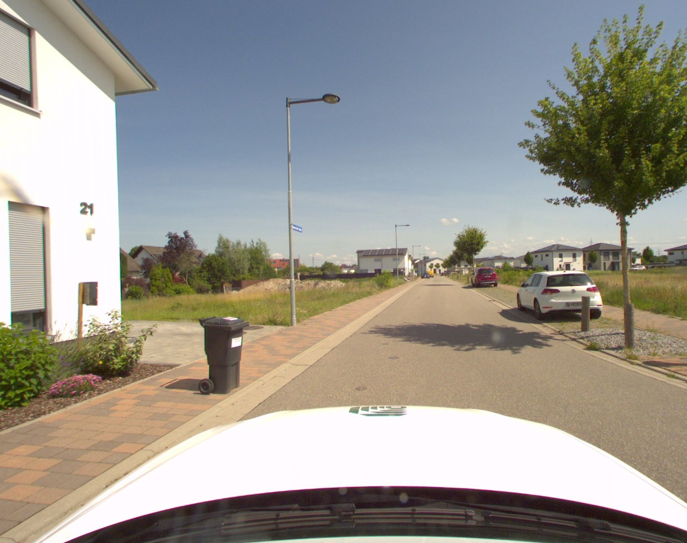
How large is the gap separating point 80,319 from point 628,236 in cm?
1044

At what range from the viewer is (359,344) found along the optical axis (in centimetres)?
753

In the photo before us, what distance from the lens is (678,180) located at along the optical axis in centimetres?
613

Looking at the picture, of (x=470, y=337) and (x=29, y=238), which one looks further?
(x=470, y=337)

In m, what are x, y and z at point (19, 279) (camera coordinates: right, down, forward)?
(-5.31, 0.14, 6.33)

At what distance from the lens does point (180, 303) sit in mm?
30359

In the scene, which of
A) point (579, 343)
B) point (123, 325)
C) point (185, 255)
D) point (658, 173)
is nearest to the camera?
point (123, 325)

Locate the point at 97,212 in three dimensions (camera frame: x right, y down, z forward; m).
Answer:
(-4.94, -1.18, 7.60)

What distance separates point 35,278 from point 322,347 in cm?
518

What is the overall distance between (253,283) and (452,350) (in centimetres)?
6110

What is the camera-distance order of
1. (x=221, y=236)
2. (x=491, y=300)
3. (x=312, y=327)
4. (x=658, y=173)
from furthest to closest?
(x=221, y=236), (x=491, y=300), (x=312, y=327), (x=658, y=173)

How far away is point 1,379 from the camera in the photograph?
4334mm

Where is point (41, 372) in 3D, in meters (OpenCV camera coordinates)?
(-3.62, 1.21, 4.60)

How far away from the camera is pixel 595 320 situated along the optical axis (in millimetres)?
9594

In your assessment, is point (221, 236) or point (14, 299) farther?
point (221, 236)

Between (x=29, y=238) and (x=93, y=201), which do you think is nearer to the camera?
(x=29, y=238)

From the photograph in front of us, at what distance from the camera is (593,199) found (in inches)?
291

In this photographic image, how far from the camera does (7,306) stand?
6.07 meters

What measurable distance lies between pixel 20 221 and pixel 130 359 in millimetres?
3188

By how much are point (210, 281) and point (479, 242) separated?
38967 mm

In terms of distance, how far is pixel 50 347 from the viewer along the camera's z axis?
483 cm

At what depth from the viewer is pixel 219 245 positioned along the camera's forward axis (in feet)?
236

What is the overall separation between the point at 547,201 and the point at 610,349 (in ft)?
11.3
